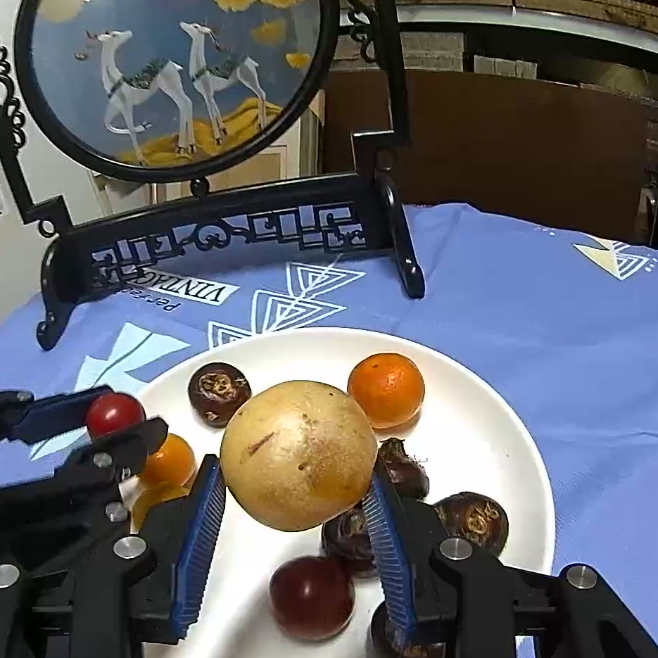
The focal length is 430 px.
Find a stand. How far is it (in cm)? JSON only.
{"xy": [179, 39], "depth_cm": 29.2}
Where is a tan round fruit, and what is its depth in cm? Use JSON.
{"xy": [298, 466], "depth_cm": 9.7}
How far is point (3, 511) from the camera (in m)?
0.099
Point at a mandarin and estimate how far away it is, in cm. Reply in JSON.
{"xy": [385, 388], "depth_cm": 23.6}
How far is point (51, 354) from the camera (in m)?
0.393
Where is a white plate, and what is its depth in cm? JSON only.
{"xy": [504, 441], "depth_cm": 21.3}
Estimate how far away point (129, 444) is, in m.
0.159
